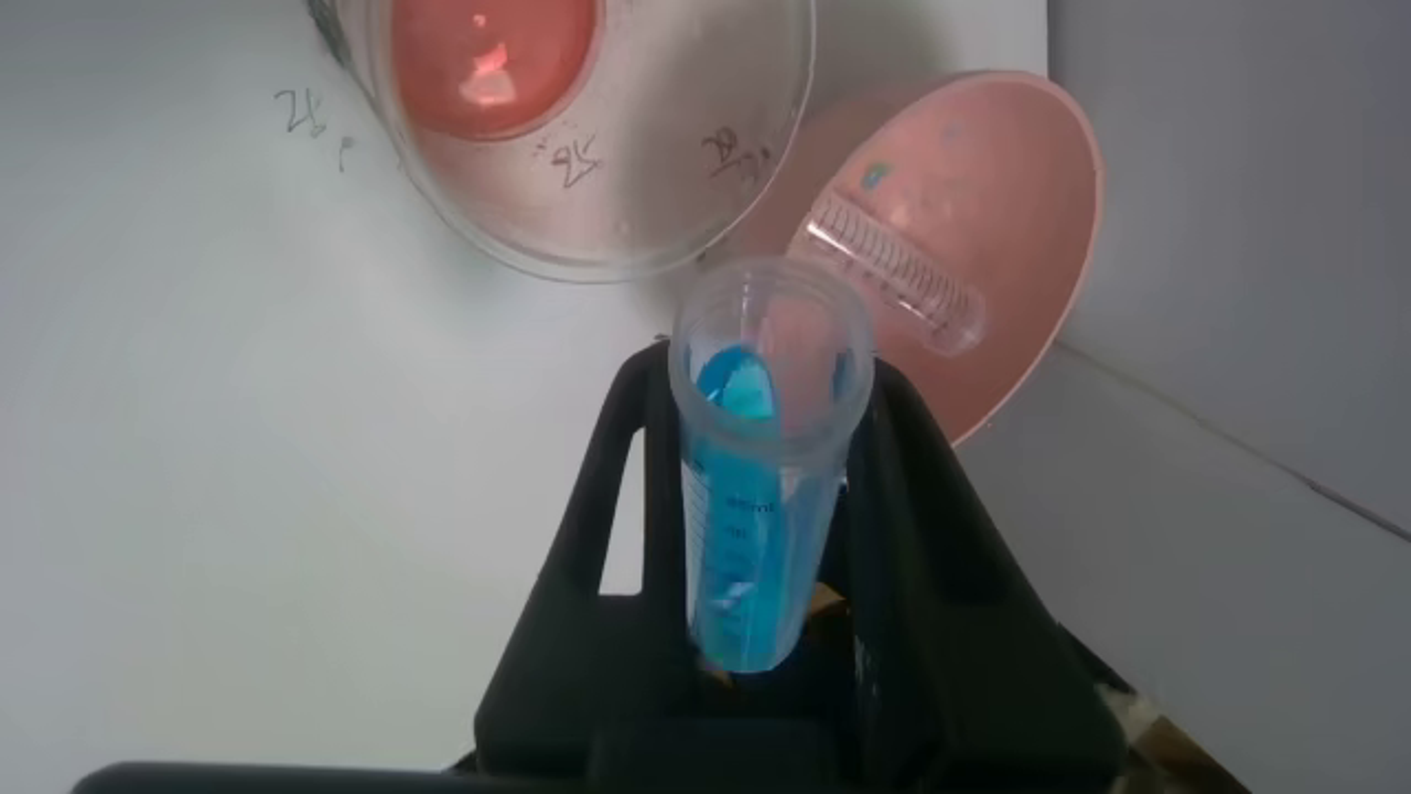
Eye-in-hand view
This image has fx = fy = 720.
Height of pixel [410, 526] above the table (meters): 0.000
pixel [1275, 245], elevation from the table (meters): 0.103
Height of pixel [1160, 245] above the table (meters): 0.057
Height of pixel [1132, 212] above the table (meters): 0.042
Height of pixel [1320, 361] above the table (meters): 0.130
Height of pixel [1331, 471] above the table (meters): 0.148
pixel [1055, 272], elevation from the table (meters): 0.065
